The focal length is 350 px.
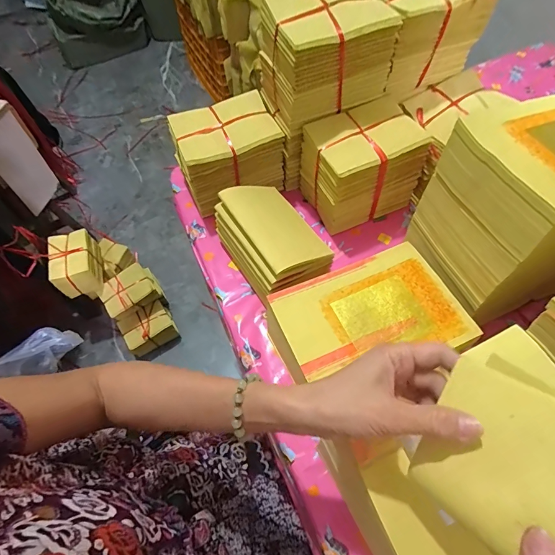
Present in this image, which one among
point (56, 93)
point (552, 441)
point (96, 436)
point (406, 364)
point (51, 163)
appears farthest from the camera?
point (56, 93)

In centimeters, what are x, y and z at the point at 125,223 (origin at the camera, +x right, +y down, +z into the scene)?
(-68.5, -24.2, 158.2)

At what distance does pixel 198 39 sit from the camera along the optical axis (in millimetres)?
1652

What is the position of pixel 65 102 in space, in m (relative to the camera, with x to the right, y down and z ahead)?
(-1.186, -0.981, 1.962)

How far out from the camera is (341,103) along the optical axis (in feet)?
1.729

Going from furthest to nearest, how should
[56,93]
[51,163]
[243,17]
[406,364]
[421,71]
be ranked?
[56,93] → [51,163] → [243,17] → [421,71] → [406,364]

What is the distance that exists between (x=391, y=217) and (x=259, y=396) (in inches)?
17.82

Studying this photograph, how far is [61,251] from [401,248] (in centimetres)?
100.6

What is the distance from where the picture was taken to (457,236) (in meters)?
0.458

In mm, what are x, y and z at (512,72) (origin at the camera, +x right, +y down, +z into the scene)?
(543, -474, 811)

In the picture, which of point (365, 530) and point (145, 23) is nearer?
point (365, 530)

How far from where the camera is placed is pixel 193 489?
0.469 metres

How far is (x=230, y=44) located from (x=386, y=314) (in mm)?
1498

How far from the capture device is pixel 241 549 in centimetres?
46.6

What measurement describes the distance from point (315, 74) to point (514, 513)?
1.611ft

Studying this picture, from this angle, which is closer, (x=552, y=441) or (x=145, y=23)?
(x=552, y=441)

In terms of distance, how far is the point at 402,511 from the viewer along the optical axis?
0.962 feet

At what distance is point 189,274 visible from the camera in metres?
1.408

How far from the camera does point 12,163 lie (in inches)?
42.52

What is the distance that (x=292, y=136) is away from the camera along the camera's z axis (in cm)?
54.6

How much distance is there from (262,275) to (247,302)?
8.0 cm

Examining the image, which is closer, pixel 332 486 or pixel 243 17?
pixel 332 486

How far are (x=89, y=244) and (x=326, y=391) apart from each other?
1.064 metres
